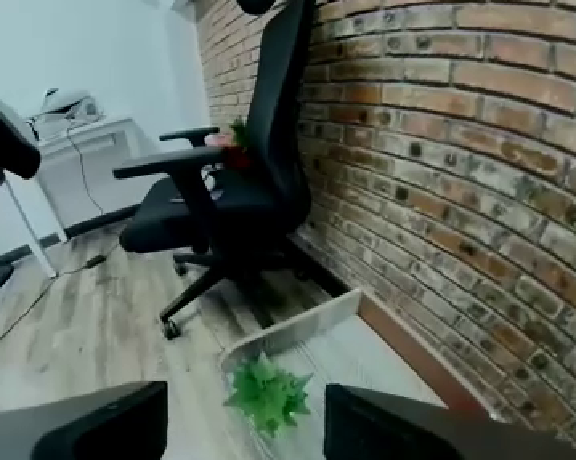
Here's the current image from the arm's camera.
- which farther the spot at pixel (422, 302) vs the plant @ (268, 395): spot at pixel (422, 302)
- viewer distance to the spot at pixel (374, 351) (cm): 40
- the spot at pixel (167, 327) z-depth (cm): 78
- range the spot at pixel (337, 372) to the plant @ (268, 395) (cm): 15
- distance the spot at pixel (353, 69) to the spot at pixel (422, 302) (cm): 66
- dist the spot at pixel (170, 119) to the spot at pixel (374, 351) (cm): 183
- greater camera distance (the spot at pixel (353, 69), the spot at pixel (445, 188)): spot at pixel (353, 69)
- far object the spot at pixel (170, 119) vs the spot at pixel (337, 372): spot at pixel (170, 119)
